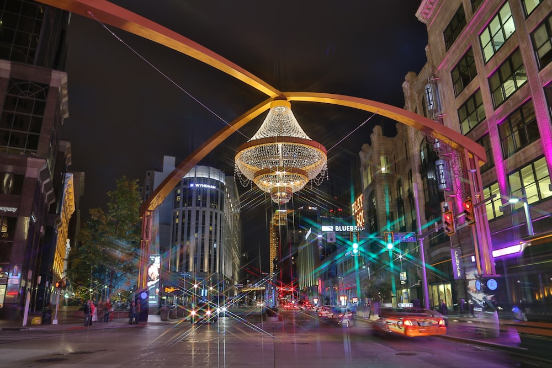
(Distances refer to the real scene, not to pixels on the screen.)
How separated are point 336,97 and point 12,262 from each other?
118 feet

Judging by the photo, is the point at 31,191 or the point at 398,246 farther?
the point at 398,246

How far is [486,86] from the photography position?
28453mm

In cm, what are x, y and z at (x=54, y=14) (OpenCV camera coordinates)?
(-2822, -2158, 4788)

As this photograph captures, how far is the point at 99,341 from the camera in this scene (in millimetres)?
17297

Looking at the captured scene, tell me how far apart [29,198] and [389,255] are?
153ft

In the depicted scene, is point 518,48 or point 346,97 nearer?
point 346,97

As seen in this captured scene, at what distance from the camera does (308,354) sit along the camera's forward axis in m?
12.8

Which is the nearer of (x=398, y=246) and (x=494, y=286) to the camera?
(x=494, y=286)

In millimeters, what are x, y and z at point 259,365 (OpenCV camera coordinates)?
(-471, 5075, 10508)

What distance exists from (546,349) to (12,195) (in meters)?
44.8

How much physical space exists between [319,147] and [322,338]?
9.66 meters

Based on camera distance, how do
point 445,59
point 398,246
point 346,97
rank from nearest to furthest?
point 346,97
point 445,59
point 398,246

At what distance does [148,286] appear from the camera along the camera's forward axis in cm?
3016

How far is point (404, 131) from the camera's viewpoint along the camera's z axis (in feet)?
170

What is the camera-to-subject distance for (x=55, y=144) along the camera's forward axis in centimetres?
5056

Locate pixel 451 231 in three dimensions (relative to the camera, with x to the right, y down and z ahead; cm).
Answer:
(835, 226, 1791)

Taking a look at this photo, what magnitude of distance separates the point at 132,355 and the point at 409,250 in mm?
42568

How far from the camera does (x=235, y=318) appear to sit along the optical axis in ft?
136

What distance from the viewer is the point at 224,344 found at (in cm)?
1596

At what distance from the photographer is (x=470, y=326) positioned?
24266 millimetres

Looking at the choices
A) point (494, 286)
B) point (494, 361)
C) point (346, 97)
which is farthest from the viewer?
point (346, 97)

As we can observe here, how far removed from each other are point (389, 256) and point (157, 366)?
5007 centimetres
